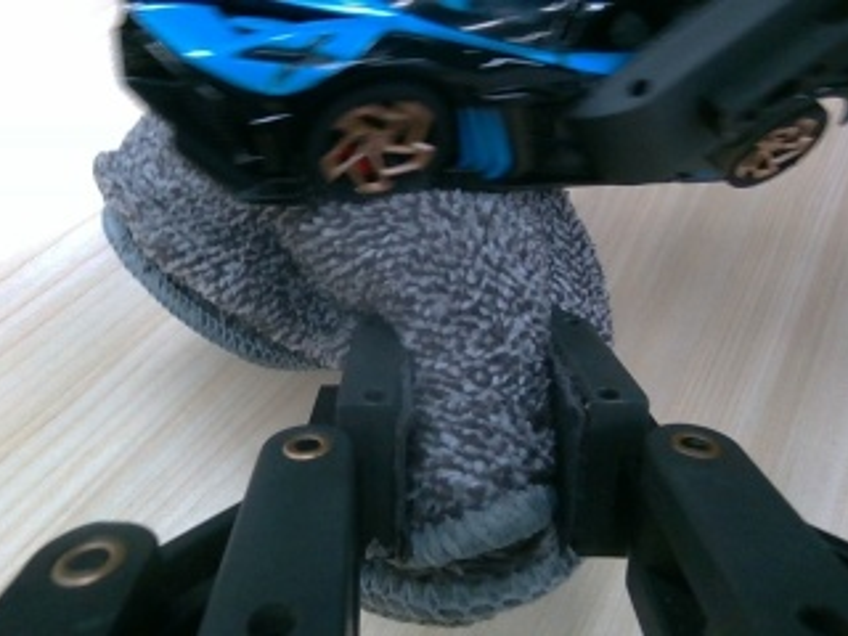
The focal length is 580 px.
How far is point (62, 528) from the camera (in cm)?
15.6
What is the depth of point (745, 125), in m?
0.088
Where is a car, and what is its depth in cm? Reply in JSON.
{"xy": [324, 99], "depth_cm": 8.1}
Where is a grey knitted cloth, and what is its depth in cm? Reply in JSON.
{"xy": [457, 263], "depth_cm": 8.6}
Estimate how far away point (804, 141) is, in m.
0.122
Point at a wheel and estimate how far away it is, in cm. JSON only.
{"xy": [380, 147], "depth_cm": 8.9}
